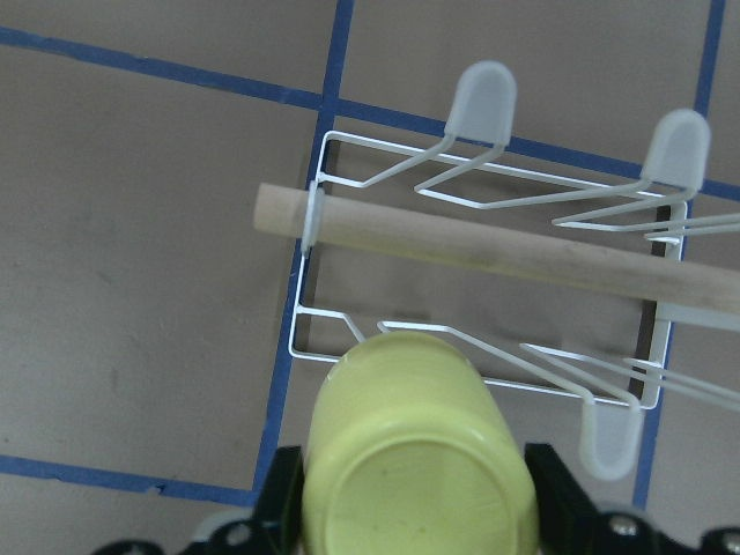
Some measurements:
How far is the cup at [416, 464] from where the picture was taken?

From the lens, the cup at [416, 464] is about 0.135 m away.

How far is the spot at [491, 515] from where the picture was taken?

From the lens, the spot at [491, 515] is about 0.136 m away.

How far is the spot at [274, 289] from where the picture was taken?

From the lens, the spot at [274, 289] is about 0.318 m away.

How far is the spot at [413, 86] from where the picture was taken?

From the lens, the spot at [413, 86] is about 0.326 m away.

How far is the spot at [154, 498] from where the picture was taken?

From the lens, the spot at [154, 498] is about 0.312 m away.

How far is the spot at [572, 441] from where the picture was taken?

From the lens, the spot at [572, 441] is about 0.338 m away.

